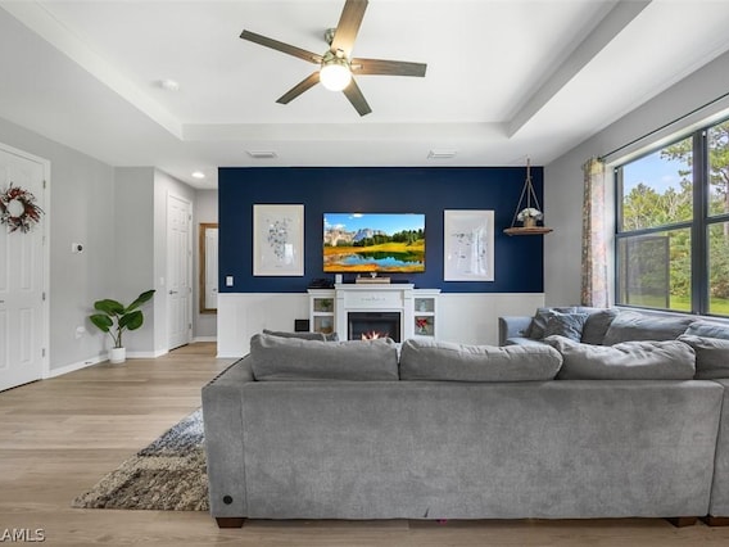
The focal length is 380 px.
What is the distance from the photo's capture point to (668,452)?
1661mm

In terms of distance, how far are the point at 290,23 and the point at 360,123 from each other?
1737 mm

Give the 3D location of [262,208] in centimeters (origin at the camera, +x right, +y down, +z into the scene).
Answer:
(-146, -93, 540)

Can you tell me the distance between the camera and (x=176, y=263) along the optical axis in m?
6.05

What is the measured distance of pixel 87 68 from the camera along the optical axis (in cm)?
290

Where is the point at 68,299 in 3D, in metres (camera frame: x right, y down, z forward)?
(-3.68, 0.33, 4.71)

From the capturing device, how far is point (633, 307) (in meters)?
3.84

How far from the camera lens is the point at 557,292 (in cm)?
505

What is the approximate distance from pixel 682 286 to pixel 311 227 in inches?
165

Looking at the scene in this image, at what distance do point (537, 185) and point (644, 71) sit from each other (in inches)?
103

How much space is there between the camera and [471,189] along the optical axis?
545 cm

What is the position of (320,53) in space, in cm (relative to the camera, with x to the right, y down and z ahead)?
(-36, -177, 304)

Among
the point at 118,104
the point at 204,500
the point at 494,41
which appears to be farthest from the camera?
the point at 118,104

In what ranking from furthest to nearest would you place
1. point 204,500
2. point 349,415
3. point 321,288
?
1. point 321,288
2. point 204,500
3. point 349,415

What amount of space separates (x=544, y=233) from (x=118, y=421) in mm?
5027

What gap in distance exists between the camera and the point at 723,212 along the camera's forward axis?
2833 millimetres

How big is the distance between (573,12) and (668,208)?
1.95 meters

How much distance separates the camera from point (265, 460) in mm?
1665

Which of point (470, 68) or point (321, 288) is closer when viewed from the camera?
point (470, 68)

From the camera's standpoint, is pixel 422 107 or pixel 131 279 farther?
pixel 131 279

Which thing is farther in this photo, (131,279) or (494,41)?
(131,279)

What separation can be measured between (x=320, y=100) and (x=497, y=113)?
193 centimetres

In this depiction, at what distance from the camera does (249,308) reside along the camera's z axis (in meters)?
5.40
